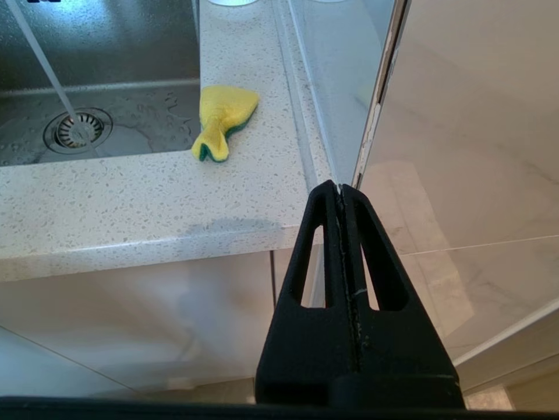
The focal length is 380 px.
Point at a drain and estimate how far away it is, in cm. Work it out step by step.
Location: (66, 136)
Edge pixels: (44, 141), (112, 121)
Size in pixels = √((112 − 44)² + (141 − 121)²) = 71 px
Actual size ≈ 12.6 cm
Depth = focal length × actual size / size in pixels = 380 × 12.6 / 71 = 67.4 cm
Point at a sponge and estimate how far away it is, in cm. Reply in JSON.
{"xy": [229, 102], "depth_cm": 34.9}
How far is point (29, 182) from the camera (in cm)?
32.3
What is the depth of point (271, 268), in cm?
34.7
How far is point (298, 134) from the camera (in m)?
0.356
